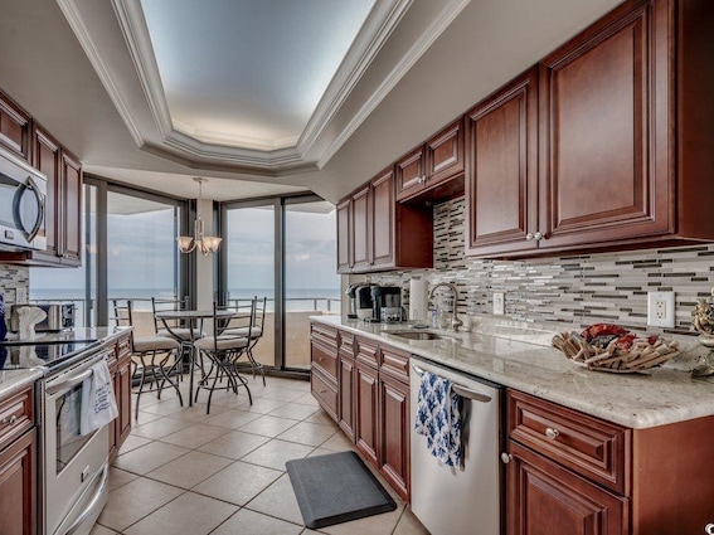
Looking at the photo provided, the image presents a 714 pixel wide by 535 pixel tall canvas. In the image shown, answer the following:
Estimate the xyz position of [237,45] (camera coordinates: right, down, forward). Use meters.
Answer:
(-0.65, -1.20, 2.18)

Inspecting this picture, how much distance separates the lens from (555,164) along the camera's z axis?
5.22 ft

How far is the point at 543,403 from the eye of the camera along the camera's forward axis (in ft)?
4.00

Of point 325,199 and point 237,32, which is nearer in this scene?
point 237,32

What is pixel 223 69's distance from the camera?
7.97 feet

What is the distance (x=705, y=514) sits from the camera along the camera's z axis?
3.52 feet

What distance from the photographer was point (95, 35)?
1686 mm

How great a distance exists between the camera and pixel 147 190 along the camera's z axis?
4789 millimetres

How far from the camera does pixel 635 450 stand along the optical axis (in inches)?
38.1

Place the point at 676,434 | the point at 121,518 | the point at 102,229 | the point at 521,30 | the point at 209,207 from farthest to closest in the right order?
the point at 209,207, the point at 102,229, the point at 121,518, the point at 521,30, the point at 676,434

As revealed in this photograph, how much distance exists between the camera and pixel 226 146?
132 inches

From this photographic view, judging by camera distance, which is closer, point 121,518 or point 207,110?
point 121,518

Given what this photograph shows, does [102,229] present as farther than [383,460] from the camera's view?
Yes

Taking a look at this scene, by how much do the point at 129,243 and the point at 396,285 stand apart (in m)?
3.17

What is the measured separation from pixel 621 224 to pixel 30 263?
10.0 ft

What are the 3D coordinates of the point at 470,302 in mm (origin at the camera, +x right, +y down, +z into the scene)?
(726, 226, 2612)

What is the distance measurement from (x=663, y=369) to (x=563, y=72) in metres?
1.13

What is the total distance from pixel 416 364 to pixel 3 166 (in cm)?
190

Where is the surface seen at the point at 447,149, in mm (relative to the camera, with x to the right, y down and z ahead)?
(518, -677, 2328)

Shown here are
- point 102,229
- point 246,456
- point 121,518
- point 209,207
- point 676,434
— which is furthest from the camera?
point 209,207

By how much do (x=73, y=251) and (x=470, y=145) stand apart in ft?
9.09

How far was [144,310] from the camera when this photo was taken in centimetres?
498

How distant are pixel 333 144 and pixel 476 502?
7.93ft
